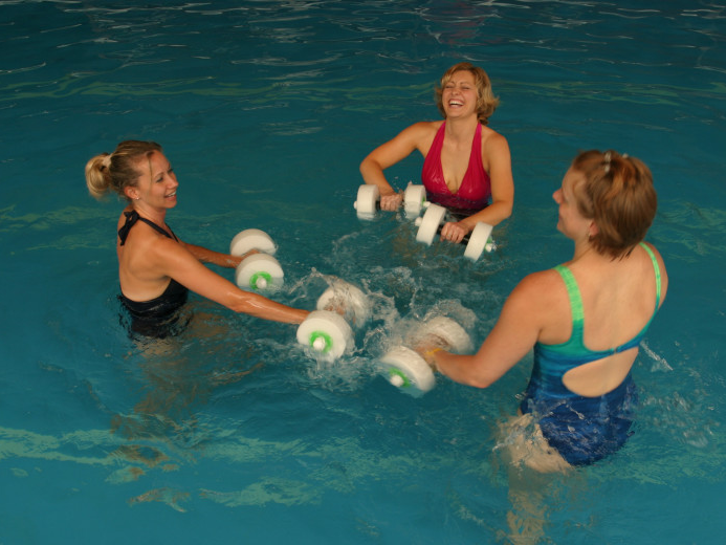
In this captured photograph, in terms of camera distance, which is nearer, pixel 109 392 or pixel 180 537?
pixel 180 537

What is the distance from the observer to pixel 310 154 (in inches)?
274

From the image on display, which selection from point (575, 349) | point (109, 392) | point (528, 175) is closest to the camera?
point (575, 349)

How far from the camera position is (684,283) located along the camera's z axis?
498cm

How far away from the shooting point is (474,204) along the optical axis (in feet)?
17.5

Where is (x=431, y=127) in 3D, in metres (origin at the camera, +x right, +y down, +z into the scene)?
(0.55, -1.18, 5.40)

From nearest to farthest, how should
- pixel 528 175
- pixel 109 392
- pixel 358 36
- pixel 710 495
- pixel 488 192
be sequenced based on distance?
pixel 710 495
pixel 109 392
pixel 488 192
pixel 528 175
pixel 358 36

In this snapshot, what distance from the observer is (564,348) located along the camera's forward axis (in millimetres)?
2836

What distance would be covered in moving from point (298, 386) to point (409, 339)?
2.43 ft

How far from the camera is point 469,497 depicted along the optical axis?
3.34 m

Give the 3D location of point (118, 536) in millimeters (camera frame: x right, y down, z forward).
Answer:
(-1171, 1265, 3221)

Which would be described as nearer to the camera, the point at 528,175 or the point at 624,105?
the point at 528,175

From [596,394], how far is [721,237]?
3.25 metres

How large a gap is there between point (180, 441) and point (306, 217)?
2.69 metres

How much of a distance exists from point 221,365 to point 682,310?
3189mm

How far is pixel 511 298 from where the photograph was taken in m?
2.71

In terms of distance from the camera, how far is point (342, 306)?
407cm

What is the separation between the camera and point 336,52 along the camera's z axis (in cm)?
955

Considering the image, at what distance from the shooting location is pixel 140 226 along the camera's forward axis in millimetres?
3838

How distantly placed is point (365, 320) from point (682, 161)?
4.26 m

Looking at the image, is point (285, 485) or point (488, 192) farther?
point (488, 192)

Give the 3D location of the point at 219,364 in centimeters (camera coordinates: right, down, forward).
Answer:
(-89, 57, 413)

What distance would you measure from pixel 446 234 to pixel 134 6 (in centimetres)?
992
